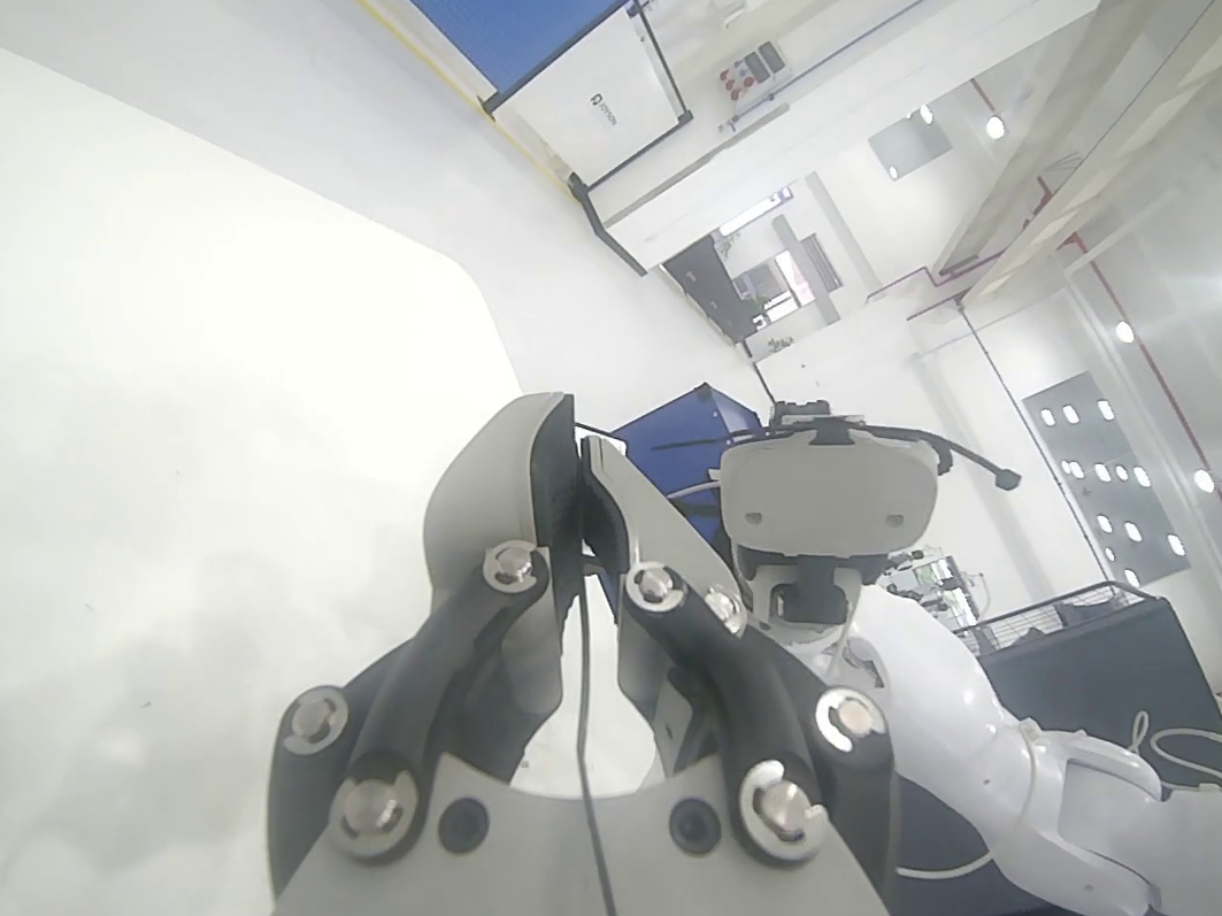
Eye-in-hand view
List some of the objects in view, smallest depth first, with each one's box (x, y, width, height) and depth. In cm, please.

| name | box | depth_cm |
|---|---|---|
| blue partition panel | [613, 384, 149, 157] | 87.5 |
| white partition panel | [508, 13, 170, 169] | 380.2 |

